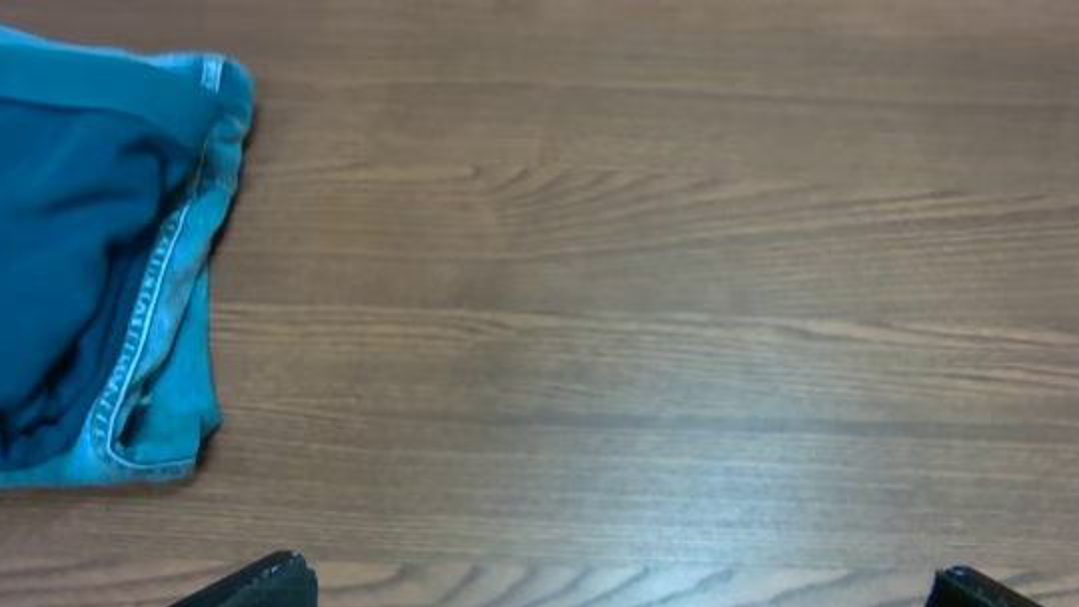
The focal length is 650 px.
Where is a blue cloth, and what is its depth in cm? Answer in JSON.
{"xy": [114, 126], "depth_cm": 35.3}
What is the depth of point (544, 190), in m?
0.470
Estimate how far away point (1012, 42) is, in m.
0.579
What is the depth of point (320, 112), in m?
0.490
